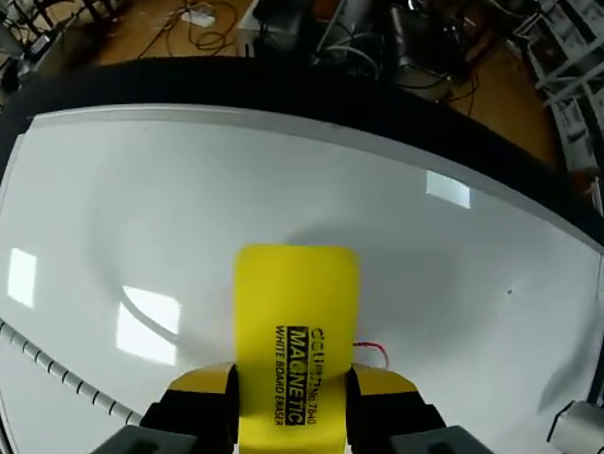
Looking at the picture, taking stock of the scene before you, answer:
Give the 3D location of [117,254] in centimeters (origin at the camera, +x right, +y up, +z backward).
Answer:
(-12.7, -1.7, -15.3)

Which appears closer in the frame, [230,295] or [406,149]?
[230,295]

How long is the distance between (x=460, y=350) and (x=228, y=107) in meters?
0.258

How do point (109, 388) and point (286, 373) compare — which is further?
point (109, 388)

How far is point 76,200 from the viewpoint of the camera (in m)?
0.155

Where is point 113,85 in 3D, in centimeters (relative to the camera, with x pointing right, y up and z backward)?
(-17.1, 13.7, -17.8)

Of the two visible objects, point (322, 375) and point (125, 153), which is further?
point (125, 153)

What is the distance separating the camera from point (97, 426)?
12.2 centimetres

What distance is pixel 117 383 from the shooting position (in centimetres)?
13.4

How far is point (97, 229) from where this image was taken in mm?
154

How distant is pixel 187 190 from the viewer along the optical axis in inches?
6.55

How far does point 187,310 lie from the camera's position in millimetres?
152

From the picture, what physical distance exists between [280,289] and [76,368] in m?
0.191

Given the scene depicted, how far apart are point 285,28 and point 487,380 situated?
1.033 meters

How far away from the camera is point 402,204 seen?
0.181m

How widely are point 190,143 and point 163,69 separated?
9.5 centimetres

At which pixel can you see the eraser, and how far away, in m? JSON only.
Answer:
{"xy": [295, 336], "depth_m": 0.090}

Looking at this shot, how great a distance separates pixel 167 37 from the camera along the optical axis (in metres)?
1.081
